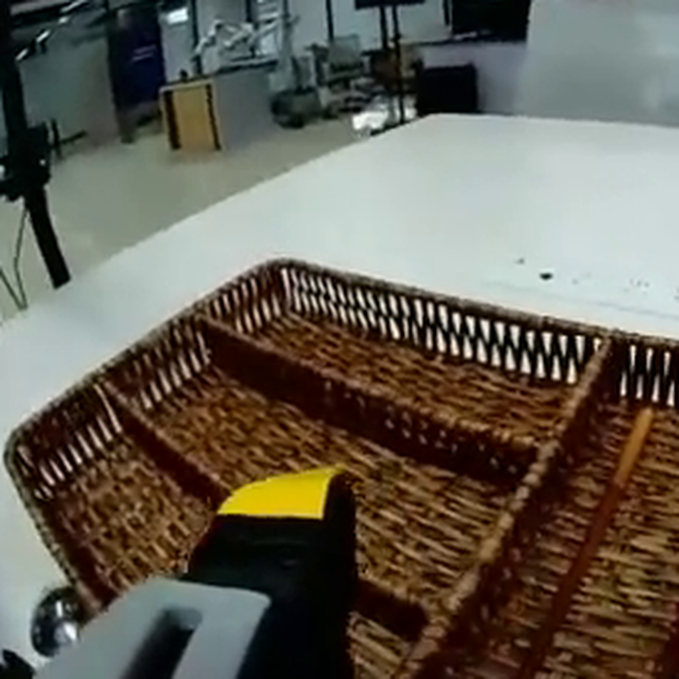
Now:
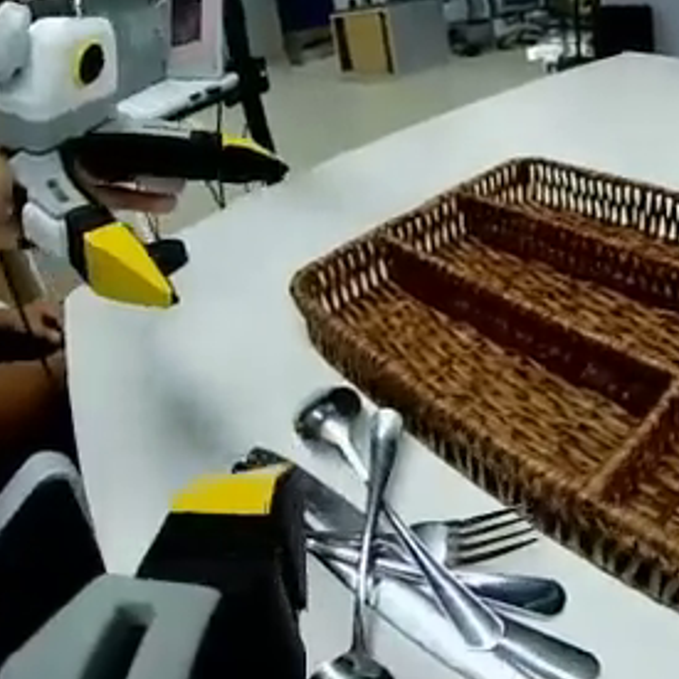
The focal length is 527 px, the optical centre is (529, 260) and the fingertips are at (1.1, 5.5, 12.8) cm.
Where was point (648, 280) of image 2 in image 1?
[412, 433]
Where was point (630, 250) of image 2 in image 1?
[393, 389]
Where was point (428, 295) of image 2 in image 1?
[158, 456]
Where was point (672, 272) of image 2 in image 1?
[440, 428]
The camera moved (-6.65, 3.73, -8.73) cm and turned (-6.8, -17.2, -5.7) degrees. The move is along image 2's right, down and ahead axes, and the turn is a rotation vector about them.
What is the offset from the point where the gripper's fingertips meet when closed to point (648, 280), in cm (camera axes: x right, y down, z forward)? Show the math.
Same point in image 1: (412, 433)
Lens distortion: too large to triangulate
Depth by eye ≈ 34.0 cm
Right of the camera = (x - centre x) × depth / focal length = (648 - 529) × 34.0 / 527 = 7.7 cm
Down from the camera = (y - centre y) × depth / focal length = (280 - 260) × 34.0 / 527 = 1.3 cm
Offset = (right, down, depth) - fingertips = (7.7, 1.3, 34.0) - (1.1, 5.5, 12.8) = (6.6, -4.2, 21.2) cm
Would the fingertips close on that exact spot? no
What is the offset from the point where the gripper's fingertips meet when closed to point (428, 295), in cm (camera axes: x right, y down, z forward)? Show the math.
Same point in image 1: (158, 456)
Lens distortion: too large to triangulate
Depth by eye ≈ 36.8 cm
Right of the camera ≈ -7.2 cm
Down from the camera ≈ 2.5 cm
Offset = (right, down, depth) - fingertips = (-7.2, 2.5, 36.8) - (1.1, 5.5, 12.8) = (-8.3, -3.0, 24.0) cm
Would the fingertips close on that exact spot? no
